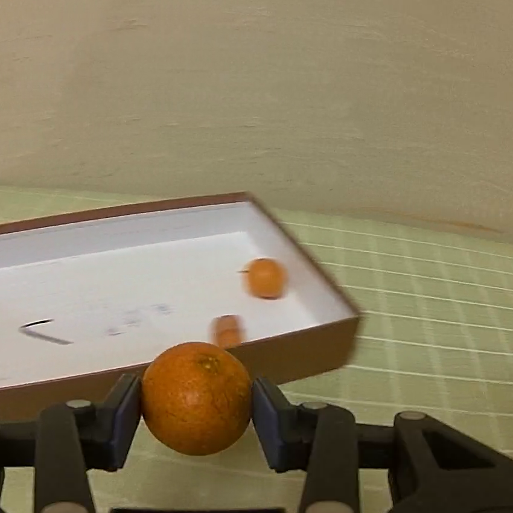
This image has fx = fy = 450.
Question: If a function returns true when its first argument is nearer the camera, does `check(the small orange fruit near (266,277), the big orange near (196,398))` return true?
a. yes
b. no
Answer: b

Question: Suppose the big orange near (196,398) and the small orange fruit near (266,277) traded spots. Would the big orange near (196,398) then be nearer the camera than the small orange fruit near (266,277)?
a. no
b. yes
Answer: a

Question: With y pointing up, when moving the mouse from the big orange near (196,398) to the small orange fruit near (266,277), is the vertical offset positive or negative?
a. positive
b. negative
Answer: a

